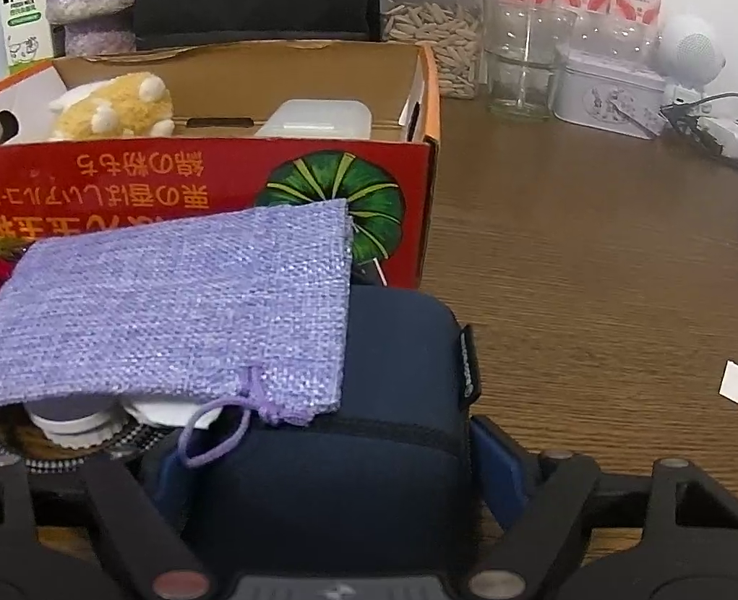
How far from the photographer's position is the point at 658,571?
0.177 feet

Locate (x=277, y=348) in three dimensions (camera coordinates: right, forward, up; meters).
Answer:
(-0.024, 0.141, -0.013)

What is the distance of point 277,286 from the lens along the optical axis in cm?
15.9

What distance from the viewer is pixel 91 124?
0.299 metres

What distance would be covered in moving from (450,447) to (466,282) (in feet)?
0.451

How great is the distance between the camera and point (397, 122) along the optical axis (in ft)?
1.340

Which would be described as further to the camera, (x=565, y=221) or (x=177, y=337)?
(x=565, y=221)

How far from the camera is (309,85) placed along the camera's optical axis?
0.397 meters

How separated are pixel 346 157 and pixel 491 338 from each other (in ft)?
0.303

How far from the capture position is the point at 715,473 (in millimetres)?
158

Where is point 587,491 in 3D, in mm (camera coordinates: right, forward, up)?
(37, 81, -32)

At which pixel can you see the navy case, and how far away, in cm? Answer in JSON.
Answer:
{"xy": [377, 415], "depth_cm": 12.2}

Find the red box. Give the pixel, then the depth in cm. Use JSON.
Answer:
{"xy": [153, 191], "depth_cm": 20.8}

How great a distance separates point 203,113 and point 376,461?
0.383 m

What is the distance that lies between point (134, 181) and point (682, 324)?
257 mm

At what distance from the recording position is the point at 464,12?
0.455m

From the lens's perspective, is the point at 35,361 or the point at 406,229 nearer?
the point at 35,361

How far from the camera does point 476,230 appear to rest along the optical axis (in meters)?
0.289

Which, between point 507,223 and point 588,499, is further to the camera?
point 507,223
